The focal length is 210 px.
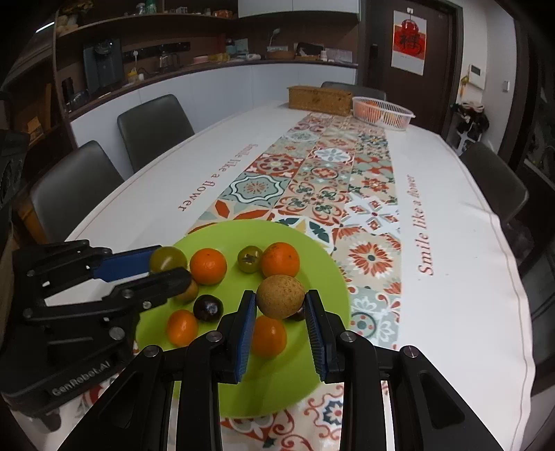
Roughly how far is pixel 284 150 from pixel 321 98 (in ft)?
1.489

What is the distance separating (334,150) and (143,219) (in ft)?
1.410

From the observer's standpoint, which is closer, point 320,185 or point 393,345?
point 393,345

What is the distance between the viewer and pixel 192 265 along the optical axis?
0.202 metres

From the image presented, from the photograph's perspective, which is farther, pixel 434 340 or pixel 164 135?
pixel 164 135

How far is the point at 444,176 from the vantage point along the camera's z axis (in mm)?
416

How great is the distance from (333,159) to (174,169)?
1.167 ft

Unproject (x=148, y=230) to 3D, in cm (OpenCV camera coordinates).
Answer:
(-20.8, -1.4, 29.1)

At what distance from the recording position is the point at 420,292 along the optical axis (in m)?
0.210

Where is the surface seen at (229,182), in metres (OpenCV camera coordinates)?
(-0.093, -0.102, 0.371)

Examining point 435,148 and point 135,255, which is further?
point 435,148

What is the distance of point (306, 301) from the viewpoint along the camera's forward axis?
0.113 meters

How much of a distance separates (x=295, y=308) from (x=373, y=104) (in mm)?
981

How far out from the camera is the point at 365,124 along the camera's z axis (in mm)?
664

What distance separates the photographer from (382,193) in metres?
0.346

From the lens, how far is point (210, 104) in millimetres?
1170

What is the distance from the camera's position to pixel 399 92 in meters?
1.478

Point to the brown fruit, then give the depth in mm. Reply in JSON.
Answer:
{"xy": [280, 297], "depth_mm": 110}
